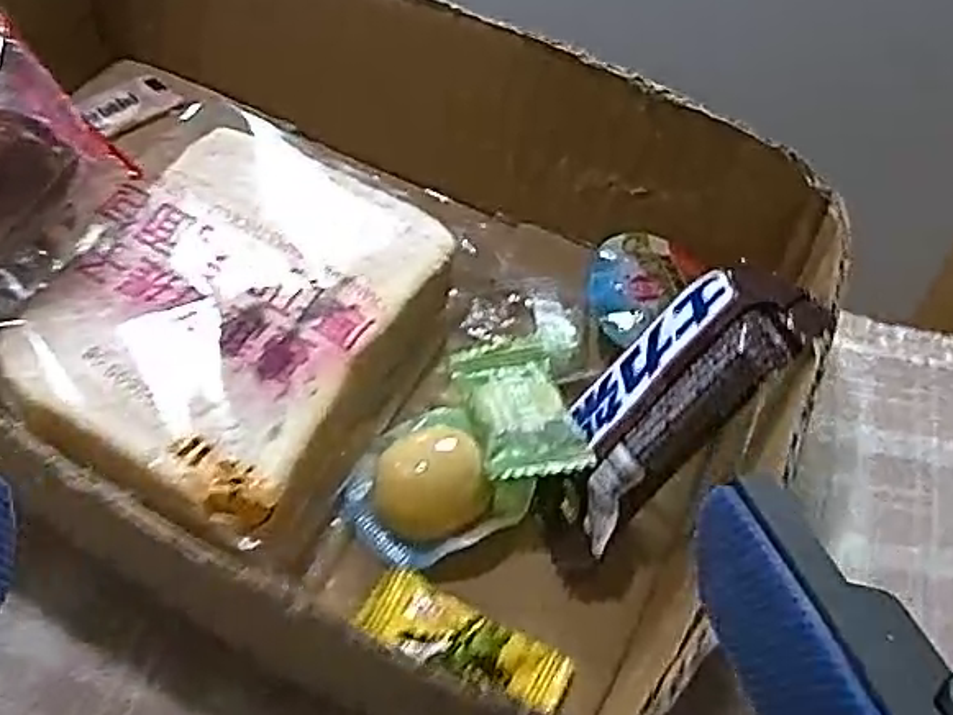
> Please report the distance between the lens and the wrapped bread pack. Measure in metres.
0.237 metres
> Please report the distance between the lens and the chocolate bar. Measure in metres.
0.211 metres
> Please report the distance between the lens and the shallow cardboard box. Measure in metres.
0.290 metres
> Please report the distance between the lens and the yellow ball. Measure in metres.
0.221 metres
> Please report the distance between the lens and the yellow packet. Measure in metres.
0.201 metres
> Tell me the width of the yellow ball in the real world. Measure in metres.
0.026 metres
